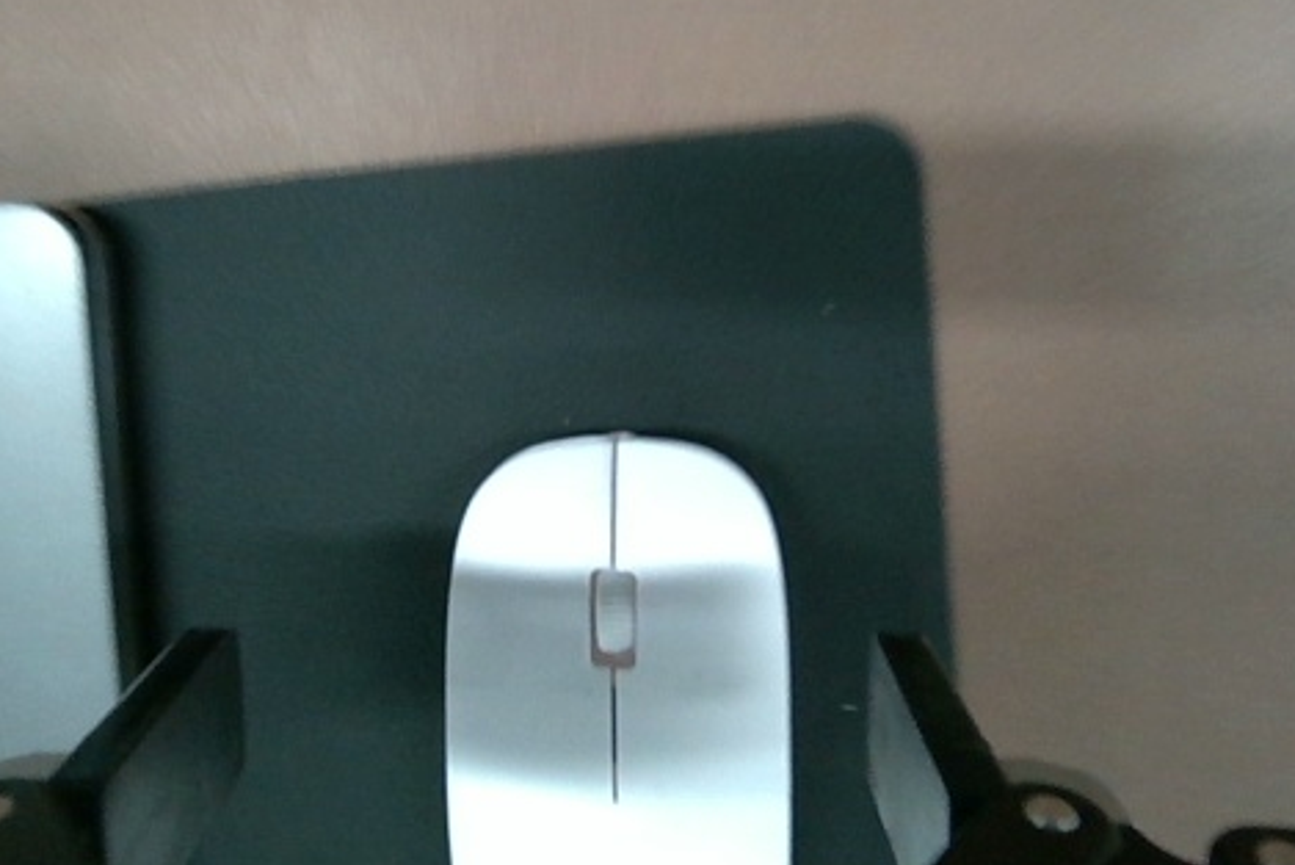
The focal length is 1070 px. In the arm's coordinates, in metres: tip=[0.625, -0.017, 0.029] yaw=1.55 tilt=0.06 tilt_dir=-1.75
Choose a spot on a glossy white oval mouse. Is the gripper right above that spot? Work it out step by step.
Glossy white oval mouse: pixel (614, 681)
Spot straight below the gripper: (566, 646)
Gap right in the image ≈ 0.007 m
Gap up in the image ≈ -0.006 m
Image right, in the arm's axes = (cos(yaw), sin(yaw)) = (cos(1.55), sin(1.55)) = (0.021, 1.000)
Image up, in the arm's axes = (-sin(yaw), cos(yaw)) = (-1.000, 0.021)
Move = gap right * image right + gap up * image up = 0.007 * (0.021, 1.000) + (-0.006) * (-1.000, 0.021) = (0.006, 0.007) m
Target = tip + move = (0.625, -0.017) + (0.006, 0.007) = (0.631, -0.010) m
Length of the move = sqrt(0.006^2 + 0.007^2) = 0.009 m
Lined up (within 0.02 m)? 0.009 < 0.02, so yes
